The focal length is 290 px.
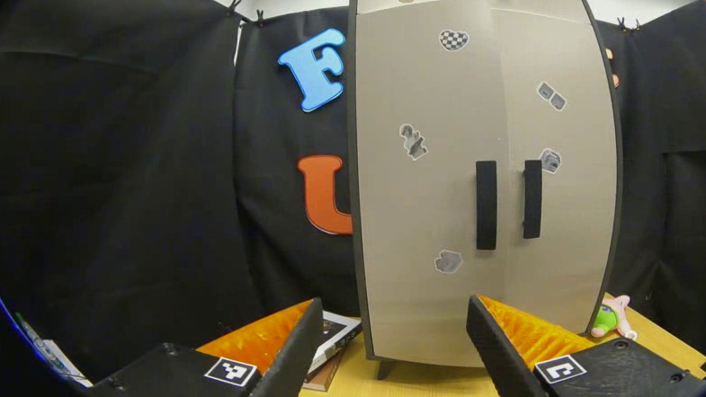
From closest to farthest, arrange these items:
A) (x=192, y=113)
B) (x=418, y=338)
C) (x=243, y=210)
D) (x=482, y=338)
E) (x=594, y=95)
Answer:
(x=482, y=338)
(x=594, y=95)
(x=418, y=338)
(x=192, y=113)
(x=243, y=210)

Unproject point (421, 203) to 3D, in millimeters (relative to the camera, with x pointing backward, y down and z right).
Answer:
(-418, 9, 101)

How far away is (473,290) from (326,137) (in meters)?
0.731

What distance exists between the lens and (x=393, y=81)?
40.8 cm

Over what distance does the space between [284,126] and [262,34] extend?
1.483ft

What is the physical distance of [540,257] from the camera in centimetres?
37.8

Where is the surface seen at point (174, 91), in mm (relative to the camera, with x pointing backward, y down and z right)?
(-698, -347, -564)

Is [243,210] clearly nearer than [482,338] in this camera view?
No

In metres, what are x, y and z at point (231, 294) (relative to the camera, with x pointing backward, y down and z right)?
(-0.898, 0.382, -0.436)

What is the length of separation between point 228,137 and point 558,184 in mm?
954

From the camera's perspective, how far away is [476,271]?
400 millimetres

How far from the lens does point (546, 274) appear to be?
15.01 inches

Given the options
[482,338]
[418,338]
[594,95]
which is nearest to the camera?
[482,338]

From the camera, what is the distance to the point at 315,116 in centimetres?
94.7

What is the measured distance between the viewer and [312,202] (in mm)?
977

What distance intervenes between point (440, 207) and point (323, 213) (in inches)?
24.30

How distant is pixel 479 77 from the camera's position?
34.4cm

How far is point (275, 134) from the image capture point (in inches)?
37.90

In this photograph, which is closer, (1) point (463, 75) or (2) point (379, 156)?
(1) point (463, 75)

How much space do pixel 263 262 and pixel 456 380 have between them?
78.1 cm

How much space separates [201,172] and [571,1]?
1.104 metres

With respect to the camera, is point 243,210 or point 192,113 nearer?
point 192,113

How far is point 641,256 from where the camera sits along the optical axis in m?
0.755
